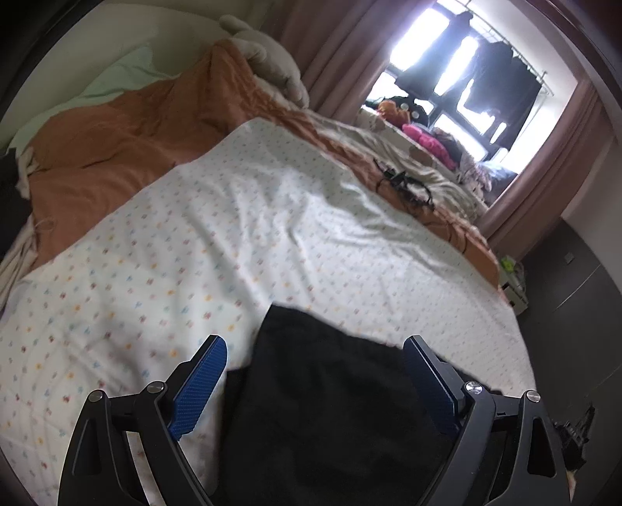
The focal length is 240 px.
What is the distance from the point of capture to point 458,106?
1430mm

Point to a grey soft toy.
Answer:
[272,62]

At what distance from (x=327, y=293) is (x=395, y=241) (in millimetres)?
320

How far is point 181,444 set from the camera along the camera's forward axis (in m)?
0.145

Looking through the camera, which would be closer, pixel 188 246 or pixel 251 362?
pixel 251 362

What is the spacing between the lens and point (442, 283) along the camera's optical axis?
1.960 ft

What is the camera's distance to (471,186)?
143.8cm

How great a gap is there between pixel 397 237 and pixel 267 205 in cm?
35.8

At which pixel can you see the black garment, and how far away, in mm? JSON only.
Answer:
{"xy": [331, 409], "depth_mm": 228}

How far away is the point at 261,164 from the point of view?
0.524 meters

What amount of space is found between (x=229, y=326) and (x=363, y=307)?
223 millimetres

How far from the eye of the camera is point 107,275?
208 mm

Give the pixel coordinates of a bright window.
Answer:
(447, 78)

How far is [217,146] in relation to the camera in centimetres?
48.6

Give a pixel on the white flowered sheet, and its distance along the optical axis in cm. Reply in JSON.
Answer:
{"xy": [218, 241], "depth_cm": 32.9}

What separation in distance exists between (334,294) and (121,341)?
0.301 meters

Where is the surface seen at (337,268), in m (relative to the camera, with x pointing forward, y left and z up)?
(0.426, -0.045, 0.004)

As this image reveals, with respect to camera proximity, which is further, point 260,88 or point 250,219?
point 260,88

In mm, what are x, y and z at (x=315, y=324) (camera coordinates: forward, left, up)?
(285, -5, -64)

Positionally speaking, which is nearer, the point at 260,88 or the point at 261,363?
the point at 261,363

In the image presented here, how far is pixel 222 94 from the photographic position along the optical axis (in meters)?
0.484

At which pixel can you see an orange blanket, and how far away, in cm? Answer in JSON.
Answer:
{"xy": [128, 148], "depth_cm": 33.1}
